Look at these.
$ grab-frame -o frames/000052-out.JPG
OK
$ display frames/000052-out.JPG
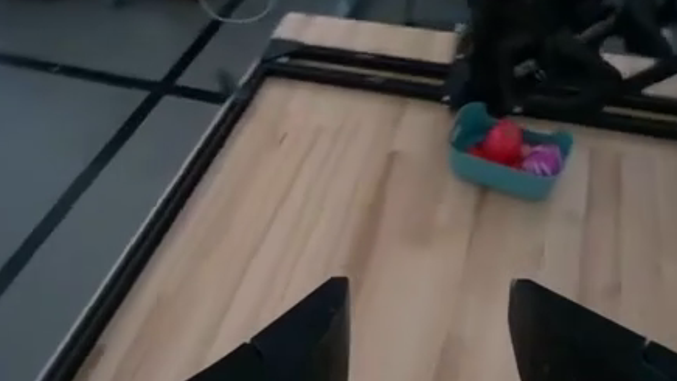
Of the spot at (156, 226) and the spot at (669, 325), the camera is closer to the spot at (669, 325).
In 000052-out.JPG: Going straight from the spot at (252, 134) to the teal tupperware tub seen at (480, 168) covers fourteen inches.
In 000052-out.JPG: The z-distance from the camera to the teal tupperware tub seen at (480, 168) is twenty-six inches.
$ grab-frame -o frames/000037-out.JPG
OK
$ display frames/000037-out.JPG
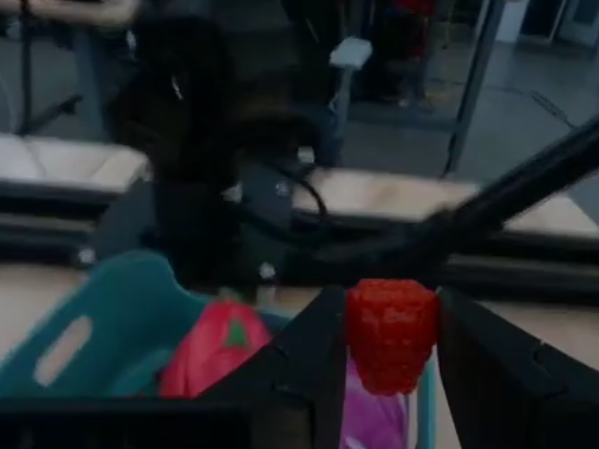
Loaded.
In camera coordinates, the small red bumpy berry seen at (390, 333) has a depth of four inches.
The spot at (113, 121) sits ten inches from the camera.
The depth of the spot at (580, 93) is one hundred sixty-two inches.
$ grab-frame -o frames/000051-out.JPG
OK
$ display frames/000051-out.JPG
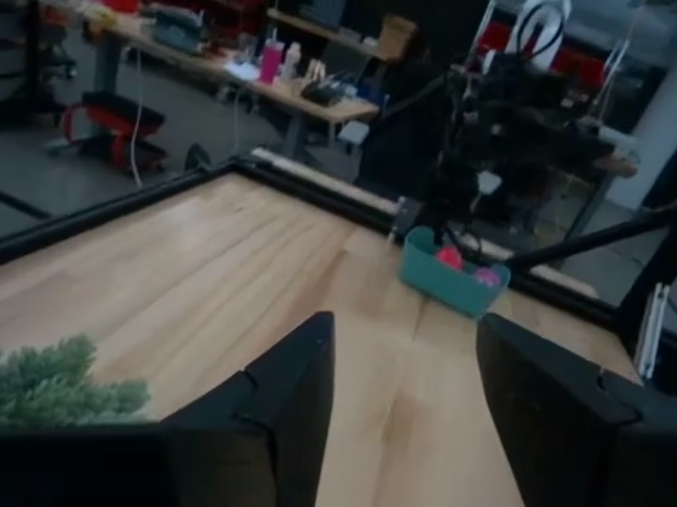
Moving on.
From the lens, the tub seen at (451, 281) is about twenty-four inches away.
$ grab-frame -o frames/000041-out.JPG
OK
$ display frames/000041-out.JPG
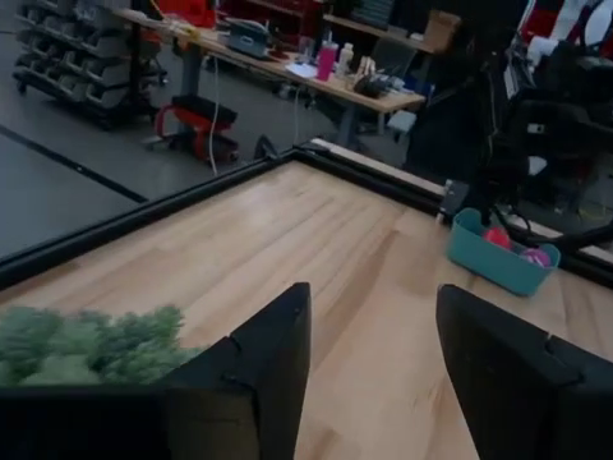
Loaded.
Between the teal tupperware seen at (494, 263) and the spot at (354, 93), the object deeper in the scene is the spot at (354, 93).
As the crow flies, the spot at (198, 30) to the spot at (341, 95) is forty-four inches.
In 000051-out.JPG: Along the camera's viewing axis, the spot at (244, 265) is twenty-three inches out.
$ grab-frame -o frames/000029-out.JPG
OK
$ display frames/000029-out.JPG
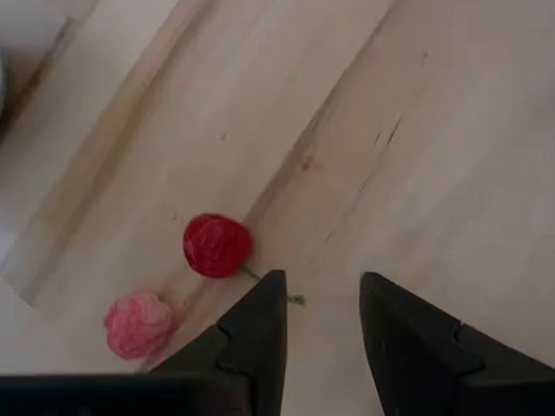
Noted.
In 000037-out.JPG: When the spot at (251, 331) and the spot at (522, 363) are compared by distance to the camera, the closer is the spot at (522, 363).
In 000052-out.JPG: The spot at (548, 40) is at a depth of nineteen inches.
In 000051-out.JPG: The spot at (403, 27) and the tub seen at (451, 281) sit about one hundred eighty inches from each other.
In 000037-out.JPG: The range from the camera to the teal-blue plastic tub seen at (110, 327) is nine inches.
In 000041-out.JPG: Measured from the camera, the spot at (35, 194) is eighty-three inches away.
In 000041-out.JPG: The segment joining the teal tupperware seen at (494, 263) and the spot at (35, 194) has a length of eighty-eight inches.
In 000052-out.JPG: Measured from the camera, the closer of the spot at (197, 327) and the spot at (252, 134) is the spot at (197, 327).
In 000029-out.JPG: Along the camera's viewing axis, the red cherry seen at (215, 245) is six inches out.
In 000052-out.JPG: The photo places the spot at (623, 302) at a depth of twenty-two inches.
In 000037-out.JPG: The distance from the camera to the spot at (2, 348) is ten inches.
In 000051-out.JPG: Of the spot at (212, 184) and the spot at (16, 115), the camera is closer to the spot at (212, 184).
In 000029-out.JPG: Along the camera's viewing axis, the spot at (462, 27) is seven inches out.
